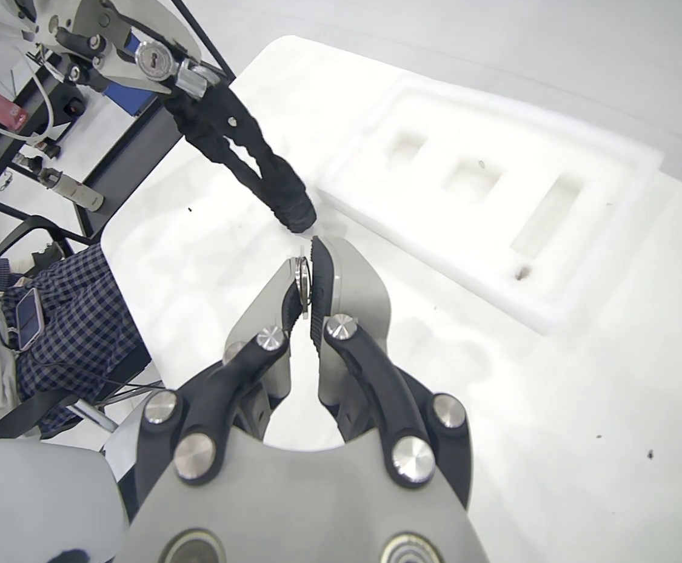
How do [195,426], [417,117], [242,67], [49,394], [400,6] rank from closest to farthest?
[195,426] → [417,117] → [49,394] → [400,6] → [242,67]

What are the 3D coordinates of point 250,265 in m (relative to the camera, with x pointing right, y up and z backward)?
(-0.139, 0.022, -0.424)

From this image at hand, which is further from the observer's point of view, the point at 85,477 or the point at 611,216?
the point at 85,477

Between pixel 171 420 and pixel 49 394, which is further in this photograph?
pixel 49 394

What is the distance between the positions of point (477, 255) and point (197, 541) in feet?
1.01

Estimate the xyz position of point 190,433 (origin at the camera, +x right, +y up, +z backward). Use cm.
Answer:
(-3.3, -3.3, -6.2)

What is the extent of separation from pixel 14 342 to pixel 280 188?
78.6cm

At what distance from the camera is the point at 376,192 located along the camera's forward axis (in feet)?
1.16

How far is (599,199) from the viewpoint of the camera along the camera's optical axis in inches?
11.14

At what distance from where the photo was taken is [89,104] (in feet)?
7.19

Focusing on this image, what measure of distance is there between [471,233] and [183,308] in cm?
41.9

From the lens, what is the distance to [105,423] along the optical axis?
67.6 cm

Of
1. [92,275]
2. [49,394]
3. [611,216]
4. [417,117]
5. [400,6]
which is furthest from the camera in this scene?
[400,6]

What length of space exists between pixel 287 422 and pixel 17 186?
360.0cm

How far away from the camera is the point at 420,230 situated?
329mm

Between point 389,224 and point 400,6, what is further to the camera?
point 400,6

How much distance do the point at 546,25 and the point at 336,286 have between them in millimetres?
1633

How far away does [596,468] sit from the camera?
0.26 meters

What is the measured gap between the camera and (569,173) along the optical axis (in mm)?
297

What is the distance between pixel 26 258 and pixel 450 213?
1933 millimetres

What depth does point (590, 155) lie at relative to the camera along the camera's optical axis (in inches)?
11.53

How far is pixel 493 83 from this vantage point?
42.08 inches

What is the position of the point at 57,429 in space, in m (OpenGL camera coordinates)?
(-0.686, -0.366, -0.624)
